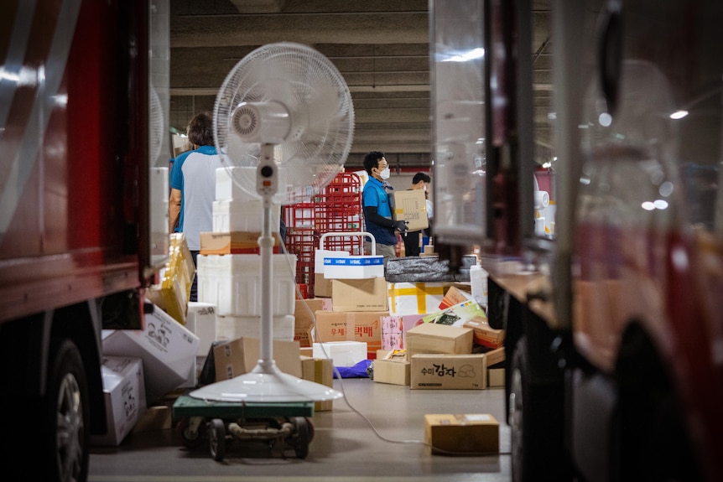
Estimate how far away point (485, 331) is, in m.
7.086
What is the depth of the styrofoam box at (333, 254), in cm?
1016.0
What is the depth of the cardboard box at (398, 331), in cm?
779.7
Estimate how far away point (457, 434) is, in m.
4.621
